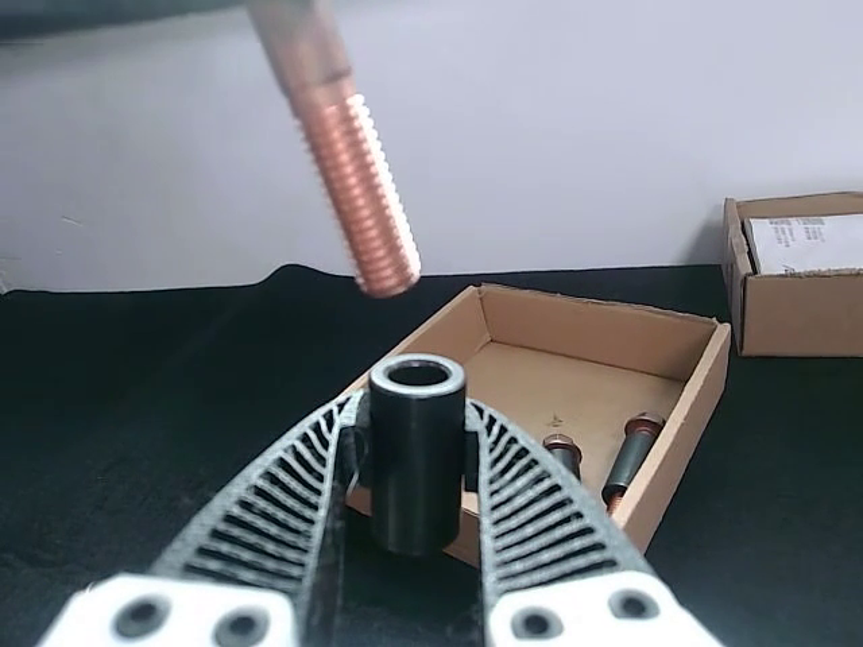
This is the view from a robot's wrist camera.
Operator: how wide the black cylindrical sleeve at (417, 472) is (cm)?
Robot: Around 2.0 cm.
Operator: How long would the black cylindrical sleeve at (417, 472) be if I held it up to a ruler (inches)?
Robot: Around 1.7 in.
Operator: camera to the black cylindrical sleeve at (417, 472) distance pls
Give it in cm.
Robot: Around 12.2 cm.
